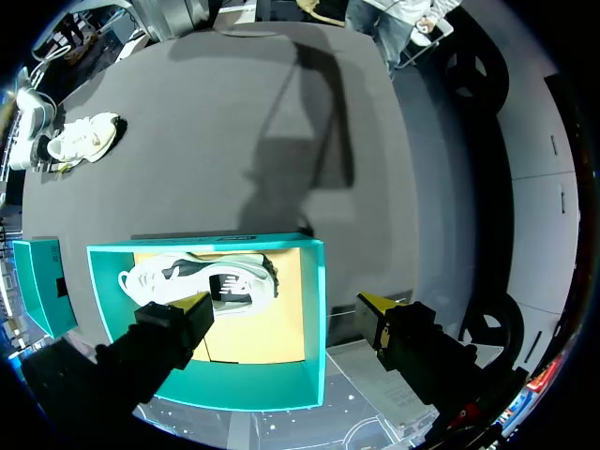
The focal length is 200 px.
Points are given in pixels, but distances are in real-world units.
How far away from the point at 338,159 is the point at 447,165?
0.354 metres

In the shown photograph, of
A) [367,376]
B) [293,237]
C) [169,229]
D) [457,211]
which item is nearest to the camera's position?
[293,237]

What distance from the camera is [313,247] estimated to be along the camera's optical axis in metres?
0.257

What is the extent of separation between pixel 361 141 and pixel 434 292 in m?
0.436

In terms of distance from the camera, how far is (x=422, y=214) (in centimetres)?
40.5

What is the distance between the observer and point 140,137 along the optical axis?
0.322 m

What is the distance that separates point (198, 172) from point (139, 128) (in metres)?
0.219

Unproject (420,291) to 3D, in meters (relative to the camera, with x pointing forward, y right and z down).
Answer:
(0.407, 0.321, 0.168)

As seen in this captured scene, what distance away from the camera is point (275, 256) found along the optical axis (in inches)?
14.09

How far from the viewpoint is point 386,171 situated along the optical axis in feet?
1.280

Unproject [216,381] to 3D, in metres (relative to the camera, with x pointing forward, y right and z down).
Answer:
(0.283, -0.155, 0.314)

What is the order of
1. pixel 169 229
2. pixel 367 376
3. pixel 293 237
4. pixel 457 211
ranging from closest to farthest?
pixel 293 237, pixel 169 229, pixel 367 376, pixel 457 211

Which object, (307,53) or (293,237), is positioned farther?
(307,53)

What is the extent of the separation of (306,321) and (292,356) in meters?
0.116

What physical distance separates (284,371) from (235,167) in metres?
0.424

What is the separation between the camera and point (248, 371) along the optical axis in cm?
32.4

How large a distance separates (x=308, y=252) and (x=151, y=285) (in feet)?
0.887

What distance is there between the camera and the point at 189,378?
274 millimetres

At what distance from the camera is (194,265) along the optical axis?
0.900ft

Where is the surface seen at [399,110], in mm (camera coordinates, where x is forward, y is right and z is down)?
(396, 275, -295)

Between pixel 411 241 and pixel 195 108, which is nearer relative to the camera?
pixel 195 108

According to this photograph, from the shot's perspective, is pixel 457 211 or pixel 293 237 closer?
pixel 293 237

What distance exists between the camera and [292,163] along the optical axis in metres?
0.365
